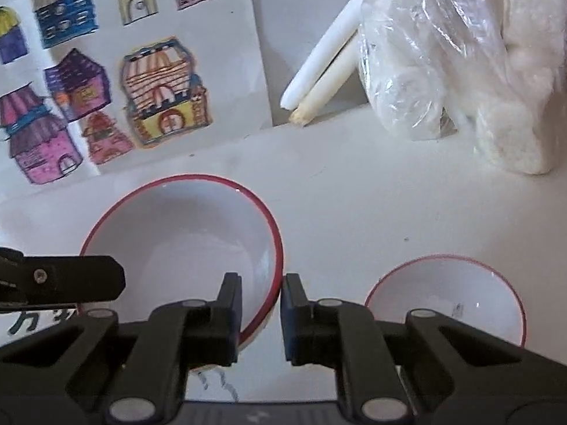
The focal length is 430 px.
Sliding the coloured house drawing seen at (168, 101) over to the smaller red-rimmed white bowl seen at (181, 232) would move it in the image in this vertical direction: down.
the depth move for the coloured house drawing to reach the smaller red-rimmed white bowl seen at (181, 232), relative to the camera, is closer
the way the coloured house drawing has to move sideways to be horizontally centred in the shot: right.
